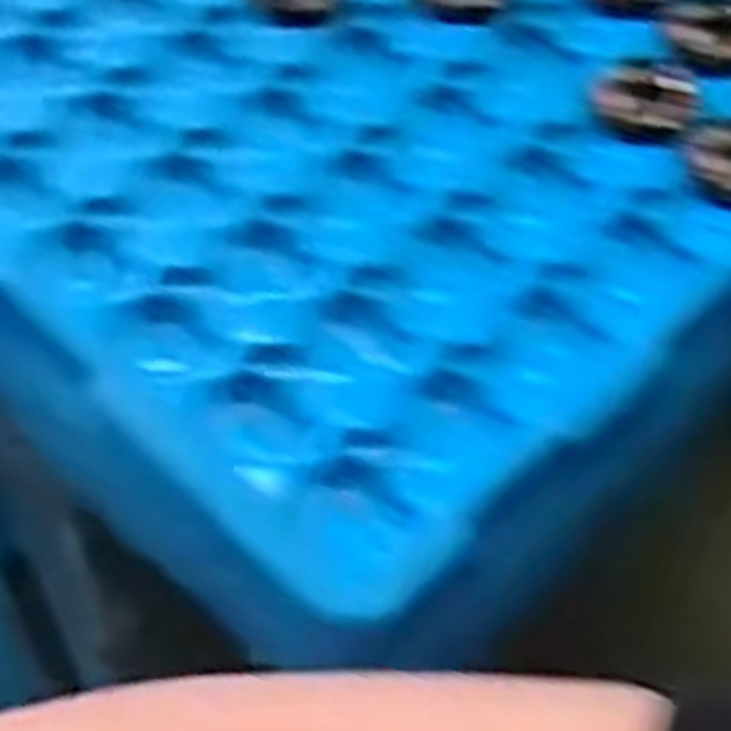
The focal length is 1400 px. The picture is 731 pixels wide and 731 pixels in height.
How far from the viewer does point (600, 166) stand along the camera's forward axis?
426 millimetres

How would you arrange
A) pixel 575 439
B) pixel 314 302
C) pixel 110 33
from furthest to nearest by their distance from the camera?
pixel 110 33 → pixel 314 302 → pixel 575 439

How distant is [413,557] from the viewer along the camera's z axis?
0.348 metres

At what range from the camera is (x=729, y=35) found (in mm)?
451

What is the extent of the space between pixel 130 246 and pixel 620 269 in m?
0.145

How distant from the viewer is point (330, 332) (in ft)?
1.309

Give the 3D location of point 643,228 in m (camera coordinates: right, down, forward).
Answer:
(0.082, -0.040, 0.414)

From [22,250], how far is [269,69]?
0.344 feet

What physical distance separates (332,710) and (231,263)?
16.4 cm

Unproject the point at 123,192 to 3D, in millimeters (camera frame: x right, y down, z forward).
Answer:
(-74, -53, 427)

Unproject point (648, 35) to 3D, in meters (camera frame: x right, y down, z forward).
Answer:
(0.091, -0.107, 0.453)

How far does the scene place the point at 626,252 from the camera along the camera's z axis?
1.349 feet

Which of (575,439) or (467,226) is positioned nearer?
(575,439)

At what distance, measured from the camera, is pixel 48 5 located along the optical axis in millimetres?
469

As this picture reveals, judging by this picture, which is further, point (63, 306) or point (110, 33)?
point (110, 33)

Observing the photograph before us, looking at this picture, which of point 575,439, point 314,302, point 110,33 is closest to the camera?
point 575,439

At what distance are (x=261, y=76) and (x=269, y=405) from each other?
0.125 meters

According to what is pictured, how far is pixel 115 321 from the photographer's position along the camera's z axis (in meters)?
0.395

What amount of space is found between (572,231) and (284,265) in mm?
86

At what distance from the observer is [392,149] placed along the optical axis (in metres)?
0.432

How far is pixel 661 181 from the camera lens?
42.1cm

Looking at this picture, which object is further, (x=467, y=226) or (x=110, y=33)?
(x=110, y=33)

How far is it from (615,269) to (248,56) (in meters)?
0.142
